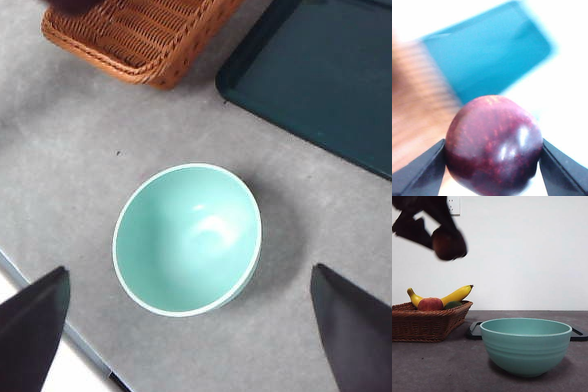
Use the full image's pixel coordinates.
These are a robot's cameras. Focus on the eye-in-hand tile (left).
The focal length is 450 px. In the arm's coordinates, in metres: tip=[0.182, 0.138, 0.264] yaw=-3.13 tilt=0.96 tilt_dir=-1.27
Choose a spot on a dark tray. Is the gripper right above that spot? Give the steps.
Dark tray: at (373, 84)
Going straight down, the gripper lands at: (317, 380)
Error right in the picture ≈ 0.082 m
Error up in the picture ≈ 0.232 m
Picture right, in the arm's axes = (cos(yaw), sin(yaw)) = (cos(-3.13), sin(-3.13)) = (-1.000, -0.012)
Picture up, in the arm's axes = (-sin(yaw), cos(yaw)) = (0.012, -1.000)
Move = error right × picture right + error up × picture up = 0.082 × (-1.000, -0.012) + 0.232 × (0.012, -1.000) = (-0.079, -0.233) m
Target = tip + move = (0.182, 0.138) + (-0.079, -0.233) = (0.103, -0.095) m
Length of the move = √((-0.079)² + (-0.233)²) = 0.246 m
Lined up (within 0.02 m)? 0.246 ≥ 0.02, so no
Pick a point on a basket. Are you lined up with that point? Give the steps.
Basket: at (153, 22)
Going straight down, the gripper lands at: (317, 380)
Error right in the picture ≈ -0.129 m
Error up in the picture ≈ 0.376 m
Picture right, in the arm's axes = (cos(yaw), sin(yaw)) = (cos(-3.13), sin(-3.13)) = (-1.000, -0.012)
Picture up, in the arm's axes = (-sin(yaw), cos(yaw)) = (0.012, -1.000)
Move = error right × picture right + error up × picture up = -0.129 × (-1.000, -0.012) + 0.376 × (0.012, -1.000) = (0.134, -0.374) m
Target = tip + move = (0.182, 0.138) + (0.134, -0.374) = (0.316, -0.236) m
Length of the move = √(0.134² + (-0.374)²) = 0.397 m
Lined up (within 0.02 m)? 0.397 ≥ 0.02, so no
